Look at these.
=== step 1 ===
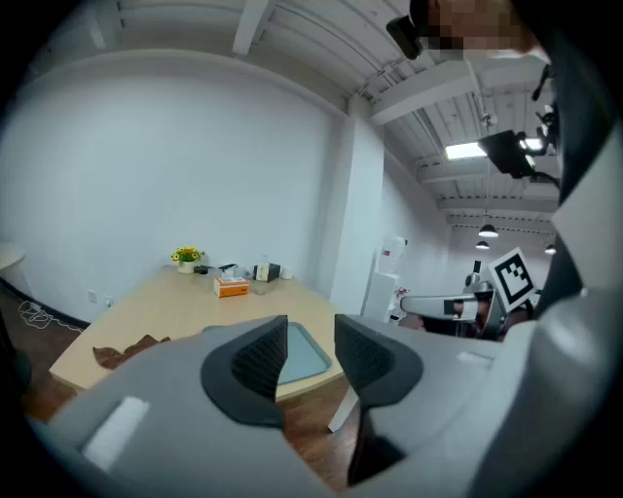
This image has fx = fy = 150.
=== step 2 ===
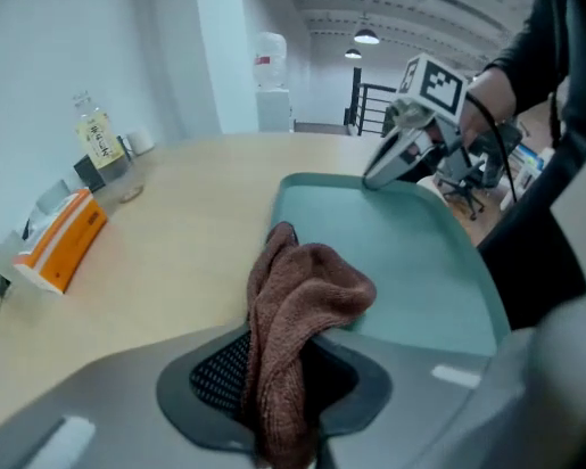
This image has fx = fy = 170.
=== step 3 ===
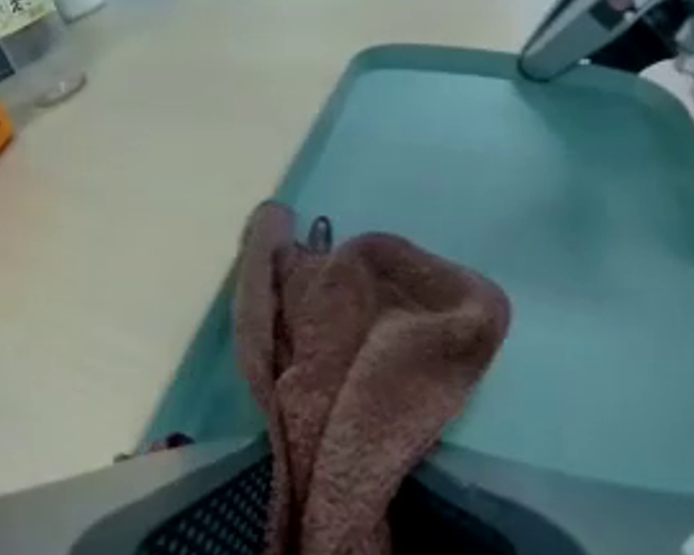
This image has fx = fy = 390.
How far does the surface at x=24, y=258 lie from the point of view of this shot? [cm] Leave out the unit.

19.3

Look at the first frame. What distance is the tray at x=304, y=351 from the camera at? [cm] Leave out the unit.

38.0

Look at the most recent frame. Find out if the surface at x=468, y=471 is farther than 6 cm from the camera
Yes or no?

yes

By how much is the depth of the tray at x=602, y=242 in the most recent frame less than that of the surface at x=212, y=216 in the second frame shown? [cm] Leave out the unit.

3.7

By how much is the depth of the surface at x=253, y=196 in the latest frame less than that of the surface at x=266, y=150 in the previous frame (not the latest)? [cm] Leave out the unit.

16.3

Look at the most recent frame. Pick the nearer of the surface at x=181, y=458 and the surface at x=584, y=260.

surface at x=181, y=458

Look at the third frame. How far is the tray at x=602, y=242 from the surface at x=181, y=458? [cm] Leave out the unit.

19.8

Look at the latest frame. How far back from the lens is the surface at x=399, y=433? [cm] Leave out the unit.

9.9

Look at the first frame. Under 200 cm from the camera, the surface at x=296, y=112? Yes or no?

yes

